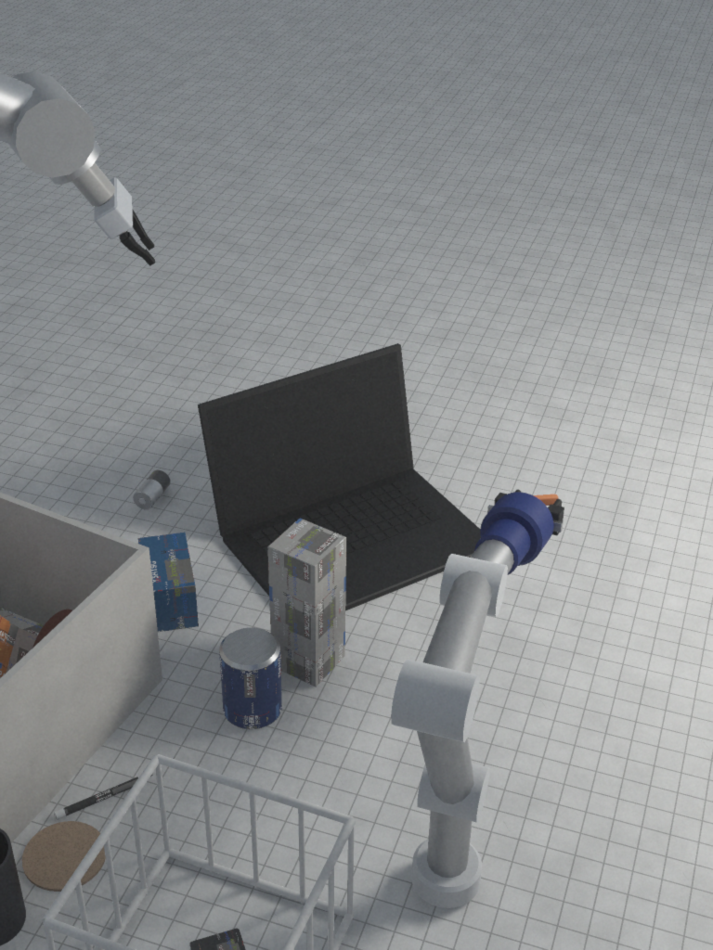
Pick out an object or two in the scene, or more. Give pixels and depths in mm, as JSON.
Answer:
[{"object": "box", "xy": [308, 599], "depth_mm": 1588}, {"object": "laptop", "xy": [331, 474], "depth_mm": 1968}]

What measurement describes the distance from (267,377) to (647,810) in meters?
1.075

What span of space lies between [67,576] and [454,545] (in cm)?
56.6

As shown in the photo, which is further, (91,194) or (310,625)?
(91,194)

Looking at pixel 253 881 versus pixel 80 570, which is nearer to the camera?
pixel 253 881

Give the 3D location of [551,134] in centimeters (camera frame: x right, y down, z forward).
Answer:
(48.8, -85.1, 323.6)

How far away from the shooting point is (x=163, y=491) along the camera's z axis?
198.7 cm

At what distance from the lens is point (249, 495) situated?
6.243ft

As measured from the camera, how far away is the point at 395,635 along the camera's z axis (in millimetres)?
1751

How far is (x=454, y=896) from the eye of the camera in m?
1.388

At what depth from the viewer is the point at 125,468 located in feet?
6.744

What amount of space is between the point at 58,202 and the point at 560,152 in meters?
1.198

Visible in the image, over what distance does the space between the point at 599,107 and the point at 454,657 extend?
256.8cm

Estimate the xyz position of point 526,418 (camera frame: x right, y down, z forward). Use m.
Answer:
(0.287, -0.095, 2.186)

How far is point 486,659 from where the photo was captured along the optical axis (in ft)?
5.630

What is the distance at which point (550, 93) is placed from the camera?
3474 mm

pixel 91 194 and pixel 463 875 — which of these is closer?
pixel 463 875

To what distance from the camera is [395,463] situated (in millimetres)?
2024
